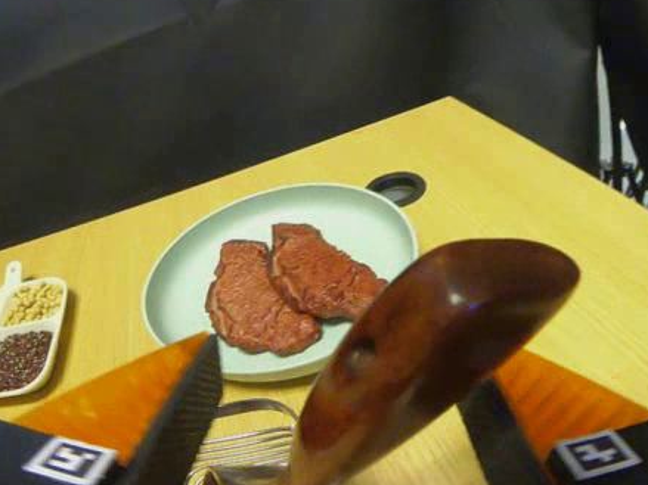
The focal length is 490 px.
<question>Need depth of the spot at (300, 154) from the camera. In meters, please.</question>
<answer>0.503 m</answer>
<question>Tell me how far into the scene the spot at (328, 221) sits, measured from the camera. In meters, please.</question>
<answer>0.377 m</answer>
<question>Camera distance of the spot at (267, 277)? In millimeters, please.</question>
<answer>333 mm</answer>
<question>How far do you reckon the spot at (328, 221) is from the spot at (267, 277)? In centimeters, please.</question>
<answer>7.7 cm</answer>
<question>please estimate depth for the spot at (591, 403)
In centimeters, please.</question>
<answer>10.0 cm</answer>
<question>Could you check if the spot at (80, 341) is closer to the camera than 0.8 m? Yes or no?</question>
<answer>yes</answer>
